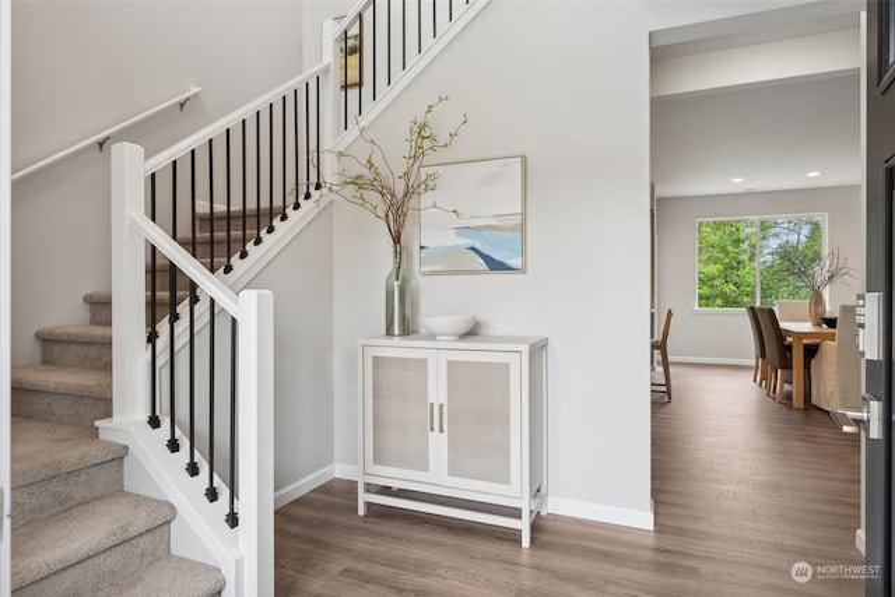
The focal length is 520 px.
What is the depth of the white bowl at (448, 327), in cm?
259.0
